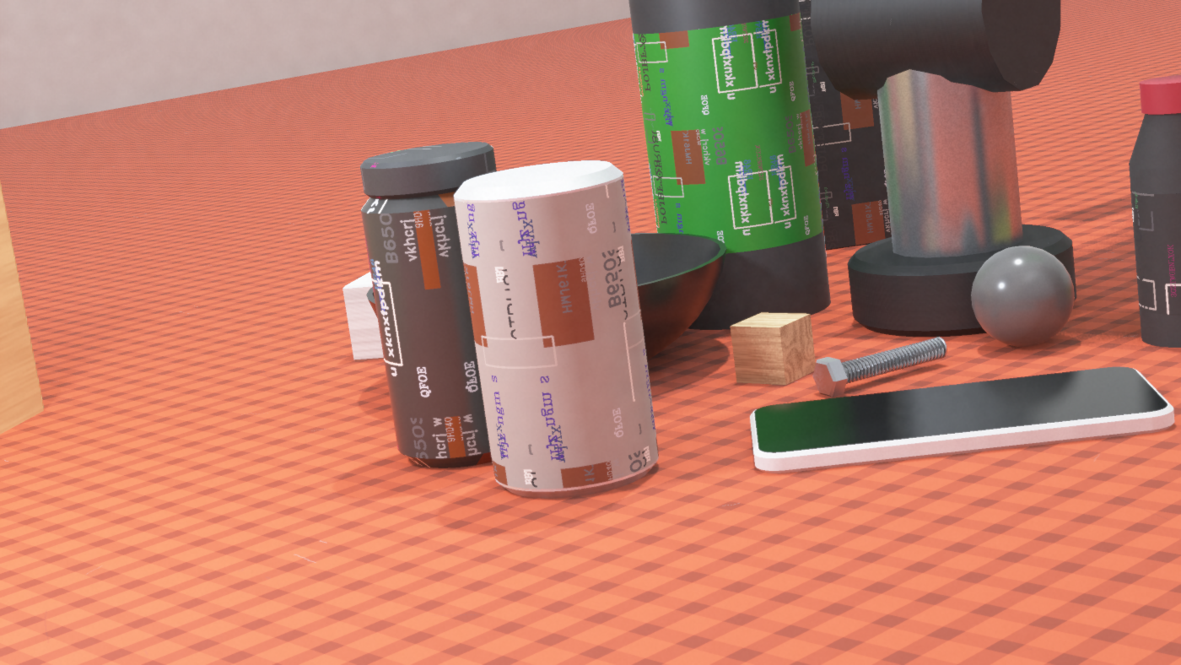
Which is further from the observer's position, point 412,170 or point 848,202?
point 848,202

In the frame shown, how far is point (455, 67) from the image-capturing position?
11.357 ft

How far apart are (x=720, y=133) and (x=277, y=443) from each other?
0.901 feet

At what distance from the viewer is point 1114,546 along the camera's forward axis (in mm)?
615

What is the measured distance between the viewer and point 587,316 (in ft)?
2.397

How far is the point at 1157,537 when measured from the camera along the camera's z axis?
2.027ft

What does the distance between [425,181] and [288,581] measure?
18.0 cm

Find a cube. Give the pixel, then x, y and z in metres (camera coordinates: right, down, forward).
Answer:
[773, 348], at (0.082, 0.007, 0.875)

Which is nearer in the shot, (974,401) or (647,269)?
(974,401)

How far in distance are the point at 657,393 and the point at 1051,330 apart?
18.0cm

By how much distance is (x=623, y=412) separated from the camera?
74.4 cm

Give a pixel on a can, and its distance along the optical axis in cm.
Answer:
[558, 327], 72.9 cm

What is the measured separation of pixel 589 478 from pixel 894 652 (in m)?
0.210

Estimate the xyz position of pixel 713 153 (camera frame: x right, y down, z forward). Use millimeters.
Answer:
(62, -91, 987)

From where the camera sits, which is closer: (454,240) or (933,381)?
(454,240)

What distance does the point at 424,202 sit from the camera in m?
0.784

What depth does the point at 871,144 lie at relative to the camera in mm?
1184

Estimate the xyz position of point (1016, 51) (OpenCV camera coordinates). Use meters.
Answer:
(0.200, -0.132, 0.911)

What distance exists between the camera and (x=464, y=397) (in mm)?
798
